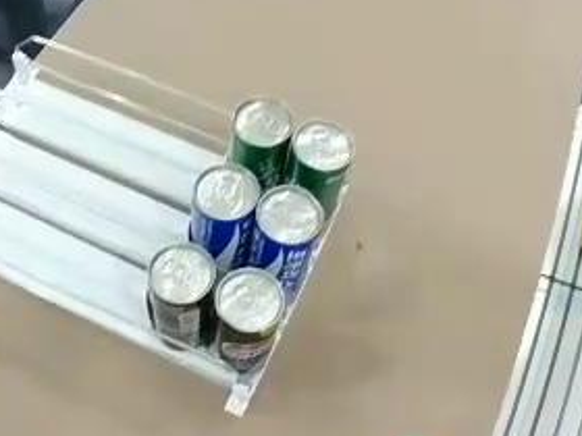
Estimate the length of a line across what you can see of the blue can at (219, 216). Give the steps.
True size ≈ 4.8 cm
Edges: (191, 211), (253, 222)
Apparent size = sqrt((253 - 191)^2 + (222 - 211)^2) = 63 px
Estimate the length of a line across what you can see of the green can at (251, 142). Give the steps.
True size ≈ 4.8 cm
Edges: (230, 140), (288, 147)
Apparent size = sqrt((288 - 230)^2 + (147 - 140)^2) = 58 px
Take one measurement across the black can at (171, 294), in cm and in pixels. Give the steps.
True size ≈ 4.7 cm
Edges: (148, 294), (210, 294)
Apparent size = 210 - 148 = 62 px
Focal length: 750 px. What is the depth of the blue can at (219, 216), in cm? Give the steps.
Distance from the camera = focal length * true size / apparent size = 750 * 4.8 / 63 = 57.1 cm
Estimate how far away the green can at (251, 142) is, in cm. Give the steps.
Distance from the camera = focal length * true size / apparent size = 750 * 4.8 / 58 = 62.1 cm
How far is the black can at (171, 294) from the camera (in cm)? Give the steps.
Distance from the camera = focal length * true size / apparent size = 750 * 4.7 / 62 = 56.9 cm
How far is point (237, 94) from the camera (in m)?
0.802
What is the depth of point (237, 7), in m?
0.865
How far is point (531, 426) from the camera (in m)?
0.768
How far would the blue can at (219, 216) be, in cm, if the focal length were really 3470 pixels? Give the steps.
Distance from the camera = focal length * true size / apparent size = 3470 * 4.8 / 63 = 264.4 cm
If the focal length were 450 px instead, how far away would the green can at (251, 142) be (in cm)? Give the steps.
Distance from the camera = focal length * true size / apparent size = 450 * 4.8 / 58 = 37.2 cm
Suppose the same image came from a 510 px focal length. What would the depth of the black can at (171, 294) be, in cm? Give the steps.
Distance from the camera = focal length * true size / apparent size = 510 * 4.7 / 62 = 38.7 cm
